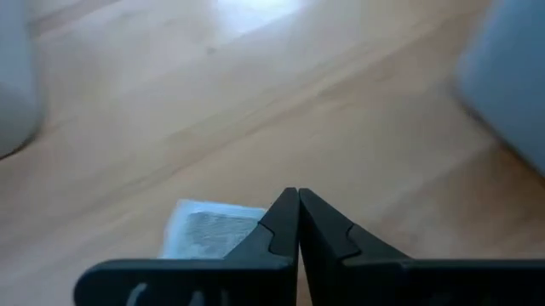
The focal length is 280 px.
(1) What distance separates the surface at x=411, y=229 from the camera? Tell me briefly.
Solution: Maybe 12.3 cm.
(2) Could you check which is nearer to the camera, the surface at x=100, y=15 or the surface at x=409, y=45? Tell me briefly.
Solution: the surface at x=409, y=45
(3) Estimate depth: the surface at x=113, y=94. Tell me briefly.
Solution: Maybe 17.0 cm.
(4) What's the distance from my viewpoint to the surface at x=390, y=206? Tell me briefly.
Solution: Depth: 12.8 cm.
(5) Please report the distance between the lens and the surface at x=119, y=108. Answer in a sentence.
Solution: I'd say 16.5 cm.
(6) Quick sanity check: the surface at x=111, y=167 more than 30 cm out from the camera?
Solution: No.
